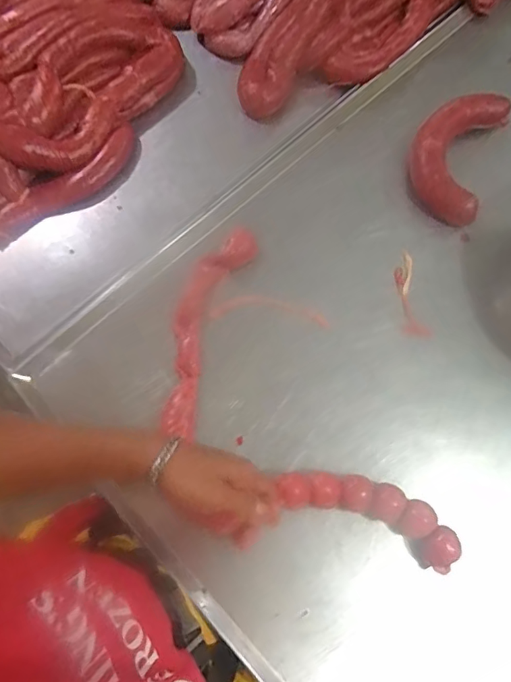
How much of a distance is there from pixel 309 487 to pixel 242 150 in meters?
0.439

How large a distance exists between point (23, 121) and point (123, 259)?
0.205 meters

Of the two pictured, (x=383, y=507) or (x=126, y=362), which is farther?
(x=126, y=362)

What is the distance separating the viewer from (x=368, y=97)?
2.125ft

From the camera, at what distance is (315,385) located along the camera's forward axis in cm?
52.7

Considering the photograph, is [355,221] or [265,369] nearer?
[265,369]

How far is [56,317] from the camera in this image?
55.2 centimetres

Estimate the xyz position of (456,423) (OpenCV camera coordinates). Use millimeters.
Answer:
(217, 90, 513)

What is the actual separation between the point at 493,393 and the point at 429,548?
0.186 metres

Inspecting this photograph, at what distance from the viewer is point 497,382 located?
1.725 ft

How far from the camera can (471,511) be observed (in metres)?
0.488

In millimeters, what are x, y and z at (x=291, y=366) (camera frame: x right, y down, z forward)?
(40, 29, 533)

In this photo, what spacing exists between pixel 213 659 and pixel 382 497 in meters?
0.218

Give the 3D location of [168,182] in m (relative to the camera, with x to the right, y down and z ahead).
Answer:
(-0.115, -0.207, 0.619)

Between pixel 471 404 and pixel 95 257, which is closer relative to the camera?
pixel 471 404

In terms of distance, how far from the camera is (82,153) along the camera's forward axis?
1.960 feet

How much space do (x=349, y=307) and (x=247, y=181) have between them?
207 mm

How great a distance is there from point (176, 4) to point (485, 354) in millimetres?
649

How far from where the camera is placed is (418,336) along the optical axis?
54.5cm

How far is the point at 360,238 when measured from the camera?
58.9 cm

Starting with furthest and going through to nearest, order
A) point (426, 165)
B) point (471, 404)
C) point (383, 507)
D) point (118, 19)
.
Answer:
point (118, 19) > point (426, 165) > point (471, 404) > point (383, 507)

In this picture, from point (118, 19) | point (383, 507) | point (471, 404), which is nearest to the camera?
point (383, 507)

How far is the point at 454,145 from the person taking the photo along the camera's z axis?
2.029ft
